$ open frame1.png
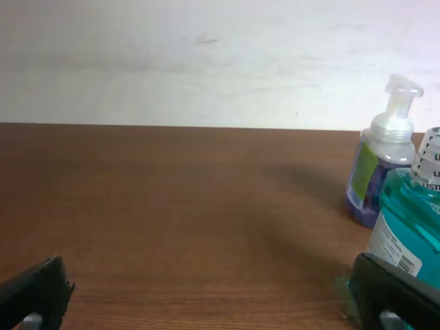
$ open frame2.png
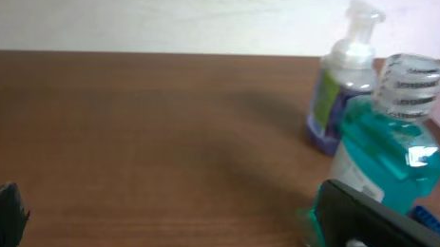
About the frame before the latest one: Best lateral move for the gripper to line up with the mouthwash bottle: right.
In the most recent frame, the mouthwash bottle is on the right.
